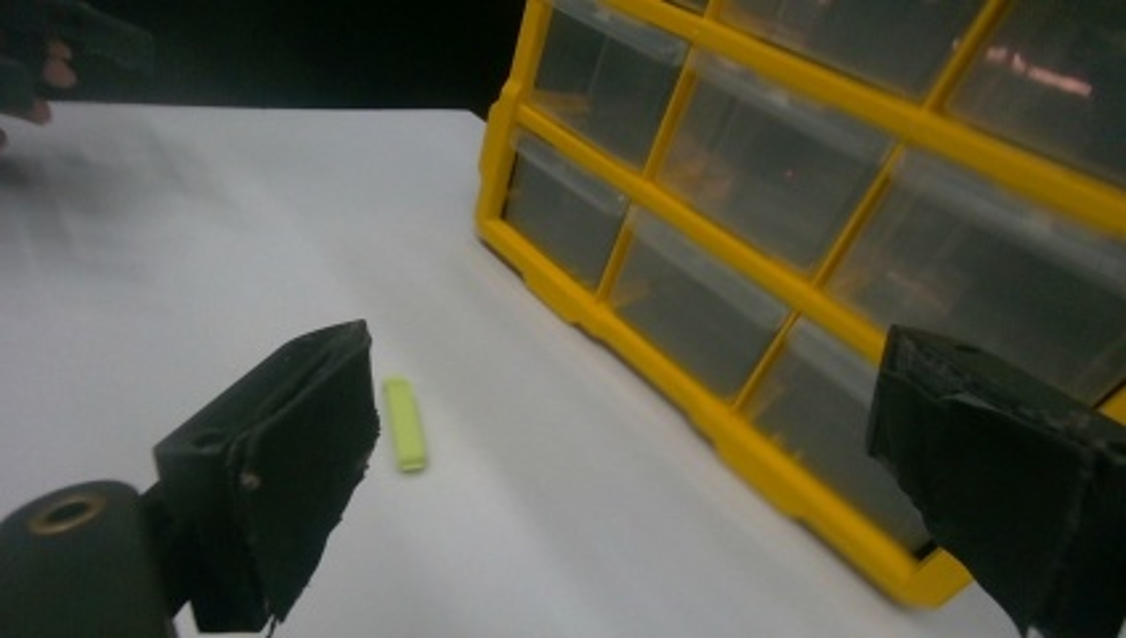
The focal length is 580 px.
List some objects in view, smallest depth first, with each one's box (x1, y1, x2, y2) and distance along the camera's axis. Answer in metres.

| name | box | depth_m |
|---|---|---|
| light green block | [382, 377, 428, 473] | 0.305 |
| yellow storage drawer cabinet | [478, 0, 1126, 606] | 0.319 |

